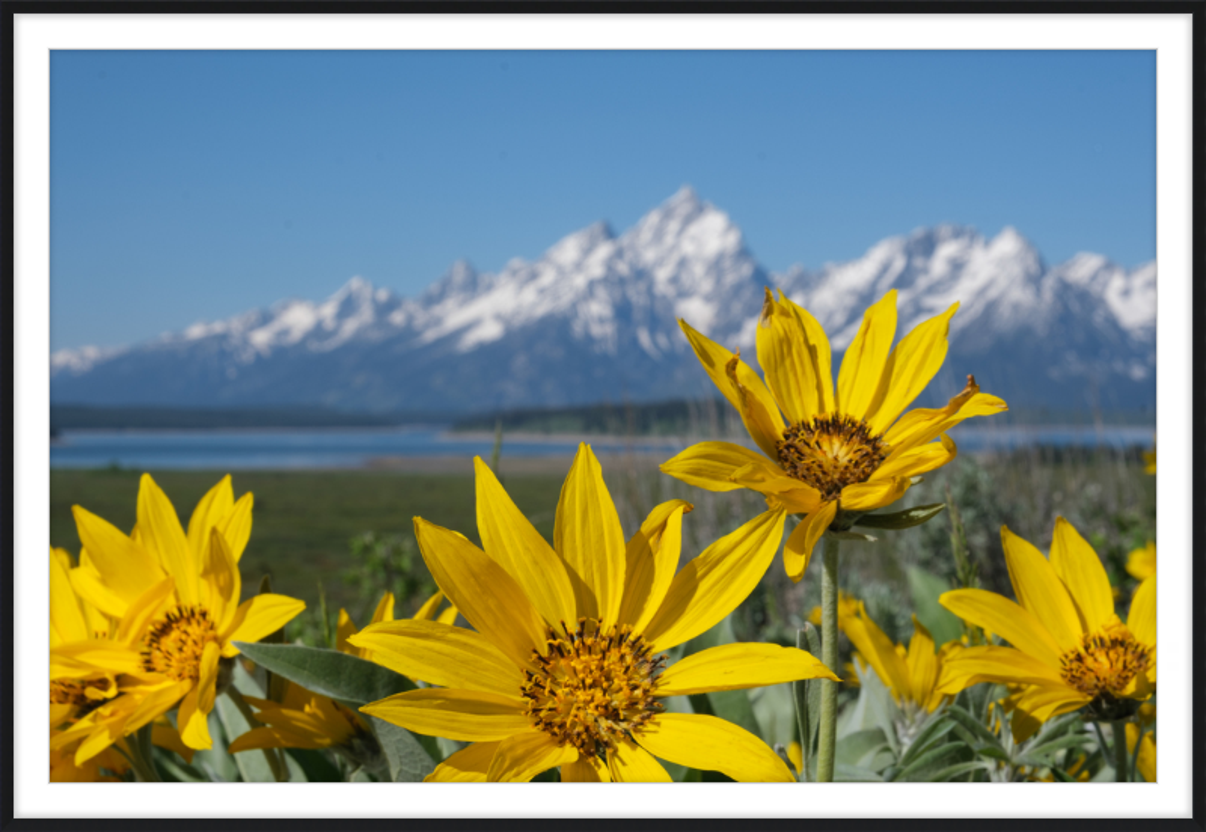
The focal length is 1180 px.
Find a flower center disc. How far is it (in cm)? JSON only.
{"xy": [593, 686], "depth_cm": 21.8}
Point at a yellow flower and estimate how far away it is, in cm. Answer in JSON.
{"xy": [584, 644], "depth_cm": 22.0}
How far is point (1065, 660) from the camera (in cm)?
23.5
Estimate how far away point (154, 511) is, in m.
0.24
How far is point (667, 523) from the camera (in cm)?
21.9
